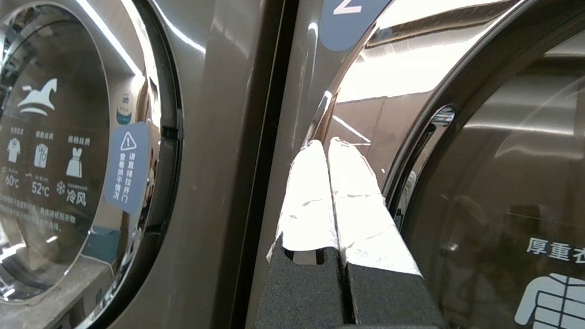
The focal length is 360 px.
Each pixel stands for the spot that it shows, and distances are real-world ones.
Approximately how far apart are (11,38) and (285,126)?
1.643ft

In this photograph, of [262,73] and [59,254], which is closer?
[262,73]

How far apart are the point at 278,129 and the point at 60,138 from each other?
0.320 meters

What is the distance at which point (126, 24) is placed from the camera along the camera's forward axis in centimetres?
42.9

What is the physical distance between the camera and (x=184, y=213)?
402 millimetres

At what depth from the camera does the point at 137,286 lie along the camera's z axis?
426mm

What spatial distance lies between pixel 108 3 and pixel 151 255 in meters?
0.307

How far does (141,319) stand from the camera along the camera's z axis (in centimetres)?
40.9

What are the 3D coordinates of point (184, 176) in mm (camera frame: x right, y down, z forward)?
(-119, 13, 406)

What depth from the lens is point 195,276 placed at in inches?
15.62

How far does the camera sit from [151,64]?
413 mm

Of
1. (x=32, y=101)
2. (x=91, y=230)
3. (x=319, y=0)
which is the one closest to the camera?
(x=319, y=0)

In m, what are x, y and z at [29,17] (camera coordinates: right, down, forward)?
(-0.387, -0.217, 0.539)

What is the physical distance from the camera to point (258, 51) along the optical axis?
1.273 feet

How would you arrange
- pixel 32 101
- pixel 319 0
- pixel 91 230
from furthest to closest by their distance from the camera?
pixel 32 101, pixel 91 230, pixel 319 0

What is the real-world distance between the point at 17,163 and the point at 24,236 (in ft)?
0.352

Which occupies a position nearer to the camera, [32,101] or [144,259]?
[144,259]

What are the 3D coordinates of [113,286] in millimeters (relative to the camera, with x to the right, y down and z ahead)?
(-205, 141, 420)

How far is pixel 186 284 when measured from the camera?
0.397 meters

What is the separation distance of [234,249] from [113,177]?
0.517ft

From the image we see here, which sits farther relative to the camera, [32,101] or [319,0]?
[32,101]

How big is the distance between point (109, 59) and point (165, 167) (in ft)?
0.498

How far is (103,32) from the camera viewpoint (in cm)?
44.3
